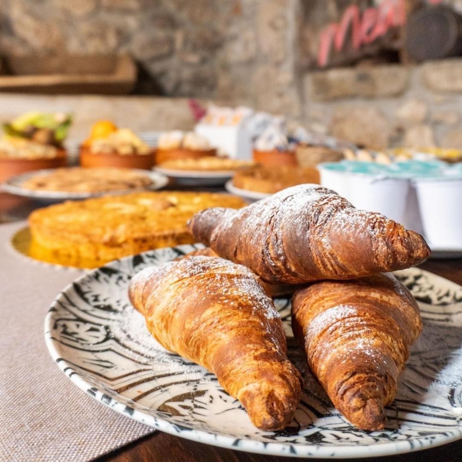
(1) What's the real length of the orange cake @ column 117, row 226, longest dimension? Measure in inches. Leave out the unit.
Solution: 8.8
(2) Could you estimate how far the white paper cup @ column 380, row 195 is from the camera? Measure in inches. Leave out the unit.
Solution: 26.0
